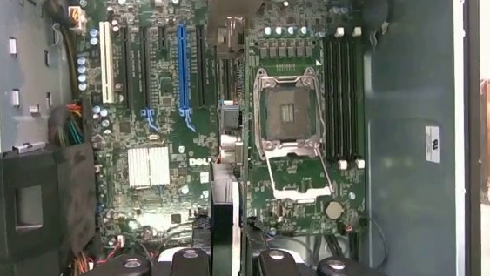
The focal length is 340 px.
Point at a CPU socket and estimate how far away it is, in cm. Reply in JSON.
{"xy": [287, 105], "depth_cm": 38.8}
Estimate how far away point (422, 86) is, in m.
0.291
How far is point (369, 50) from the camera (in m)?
0.385
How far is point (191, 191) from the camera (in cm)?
38.6
